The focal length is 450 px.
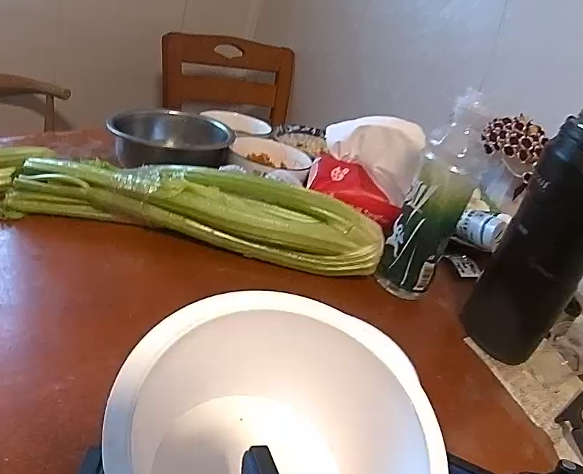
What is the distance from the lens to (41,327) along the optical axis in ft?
0.958

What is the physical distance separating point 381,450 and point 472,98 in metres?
0.363

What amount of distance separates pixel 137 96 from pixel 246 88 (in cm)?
34.7

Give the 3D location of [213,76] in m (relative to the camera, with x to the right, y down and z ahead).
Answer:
(-0.207, -0.486, 1.278)

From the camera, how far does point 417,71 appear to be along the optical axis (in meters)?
1.014

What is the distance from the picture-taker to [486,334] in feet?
1.470

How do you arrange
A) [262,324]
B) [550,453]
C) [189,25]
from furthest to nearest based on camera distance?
[189,25]
[550,453]
[262,324]

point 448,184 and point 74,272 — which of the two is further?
point 448,184

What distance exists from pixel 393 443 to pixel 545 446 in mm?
332

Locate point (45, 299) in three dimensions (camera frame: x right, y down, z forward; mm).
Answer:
(-196, 45, 320)

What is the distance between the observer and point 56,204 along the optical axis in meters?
0.424

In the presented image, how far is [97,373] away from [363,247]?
286 mm

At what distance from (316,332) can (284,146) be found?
0.503 m

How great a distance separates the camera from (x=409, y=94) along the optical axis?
1.041m

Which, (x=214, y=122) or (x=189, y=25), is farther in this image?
(x=189, y=25)

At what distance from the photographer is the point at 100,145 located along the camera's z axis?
0.625 meters

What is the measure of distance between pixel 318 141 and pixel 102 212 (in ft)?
1.300

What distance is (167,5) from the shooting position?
1.243 meters

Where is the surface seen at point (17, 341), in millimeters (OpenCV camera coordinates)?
(-196, 69, 273)

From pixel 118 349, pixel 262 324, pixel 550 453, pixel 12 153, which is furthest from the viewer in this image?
pixel 12 153

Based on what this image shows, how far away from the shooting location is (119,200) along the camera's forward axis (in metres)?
0.425

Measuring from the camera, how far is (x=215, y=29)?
1.378 metres

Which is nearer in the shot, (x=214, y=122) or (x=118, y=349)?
(x=118, y=349)
